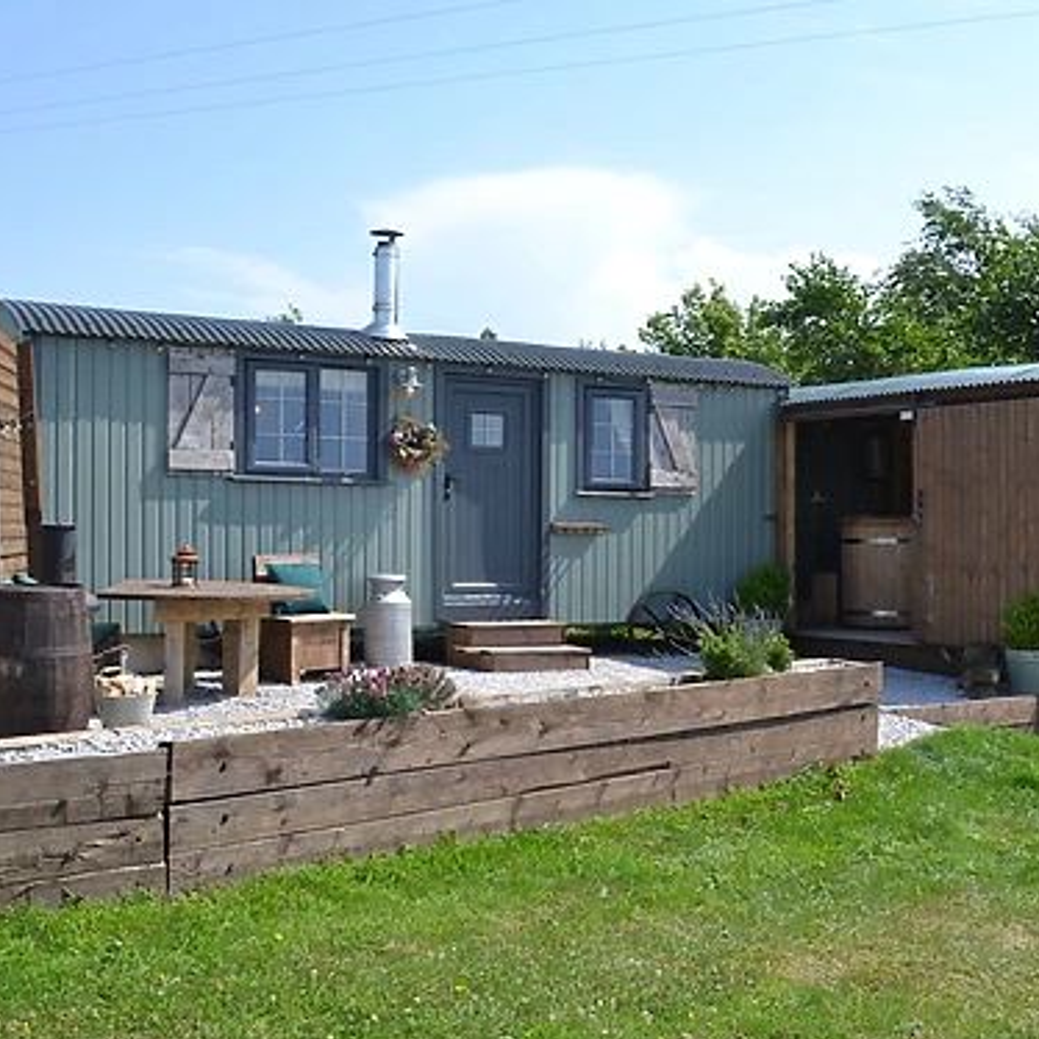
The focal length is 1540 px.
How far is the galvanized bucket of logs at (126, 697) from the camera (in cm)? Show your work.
Endpoints: (95, 700), (155, 700)
Actual size ≈ 26.8 cm
Apparent size = 155 − 95 = 60 px
Depth = focal length × actual size ÷ apparent size = 1540 × 26.8 ÷ 60 = 687.9 cm
